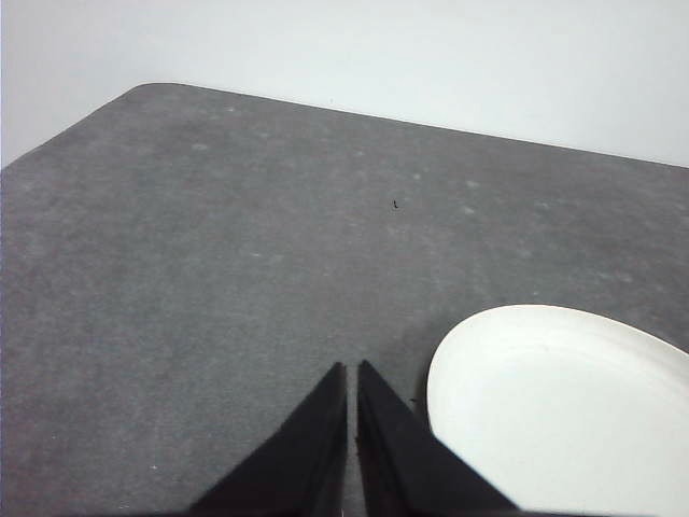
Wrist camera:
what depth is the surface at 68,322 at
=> It's roughly 28.3 cm from the lens.
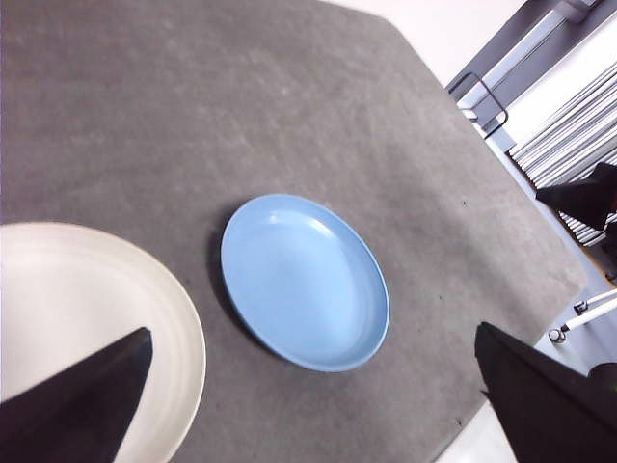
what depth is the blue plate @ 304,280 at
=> It's roughly 46.2 cm from the lens.
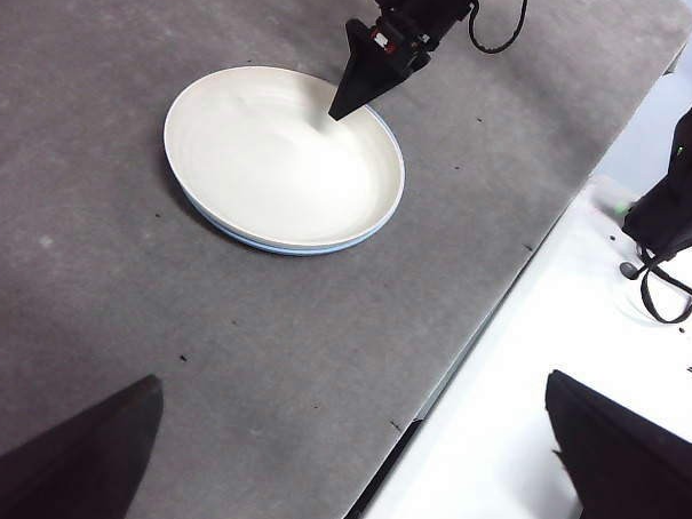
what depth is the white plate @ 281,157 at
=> It's roughly 46.8 cm from the lens.
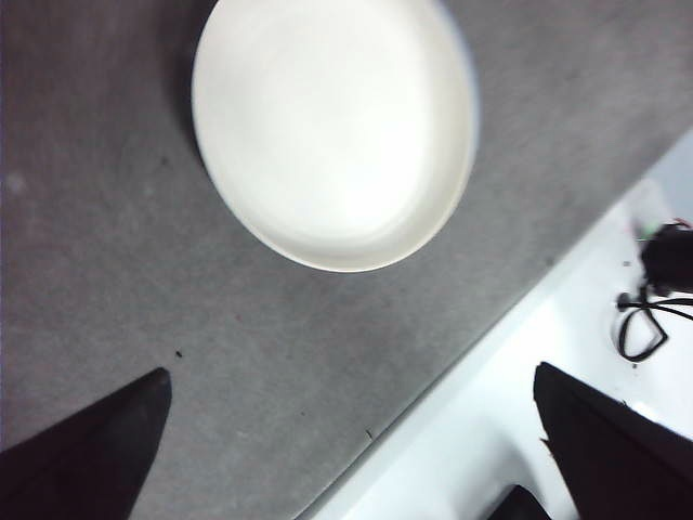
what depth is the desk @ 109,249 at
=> It's roughly 30.0 cm from the lens.
